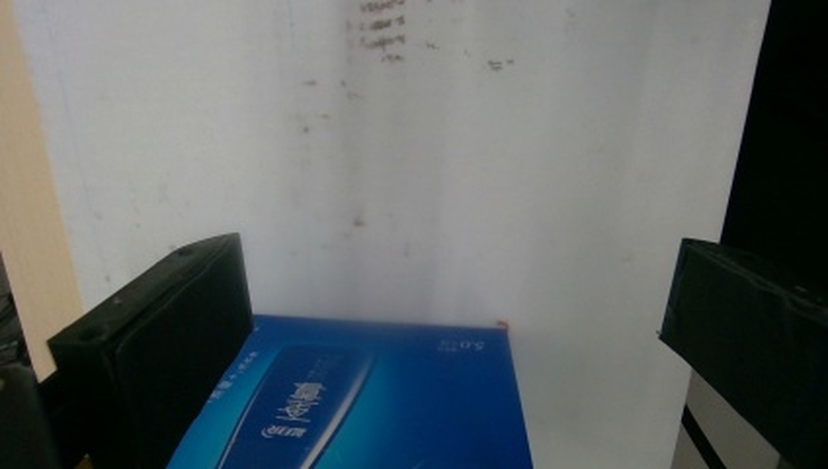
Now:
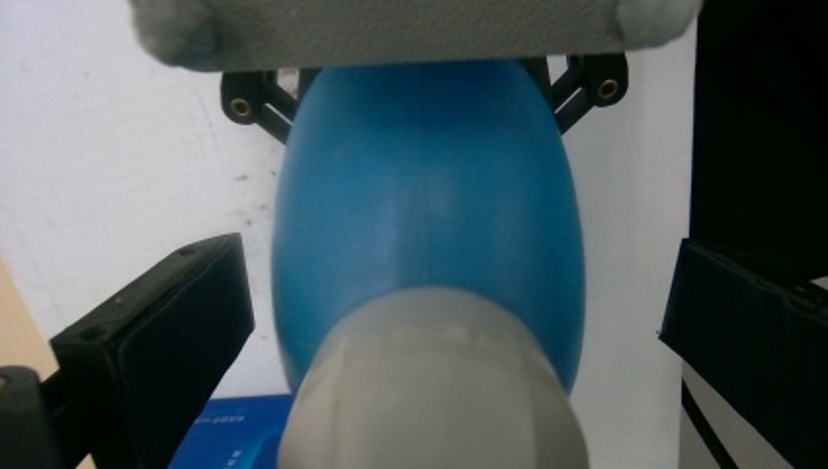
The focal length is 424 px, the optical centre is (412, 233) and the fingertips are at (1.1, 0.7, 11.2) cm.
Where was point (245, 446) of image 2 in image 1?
[263, 349]
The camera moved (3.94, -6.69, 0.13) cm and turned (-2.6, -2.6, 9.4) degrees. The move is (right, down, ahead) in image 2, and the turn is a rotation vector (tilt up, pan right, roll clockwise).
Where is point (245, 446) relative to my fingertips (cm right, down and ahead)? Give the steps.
In image 1: (263, 349)
Lens distortion: small
With the camera's turn undone = (263, 349) rotated by (2.6, 2.6, -9.4) degrees = (305, 348)
Parallax in y = 348 − 446 = -98 px
Pixels from centre = 348 − 233 = 115 px
Depth = (focal length × move down − pixels from centre × move ahead) ÷ parallax = (424 × (-6.69) − 115 × 0.13) ÷ (-98) = (-2836.56 − 14.95) ÷ (-98) = -2851.51 ÷ (-98) = 29.1 cm
Right of the camera ≈ -11.6 cm
Down from the camera ≈ 14.7 cm
From the fingertips = (right, down, depth) − fingertips = (-11.6, 14.7, 29.1) − (1.1, 0.7, 11.2) = (-12.7, 14.0, 17.9) cm
Between the fingers? no
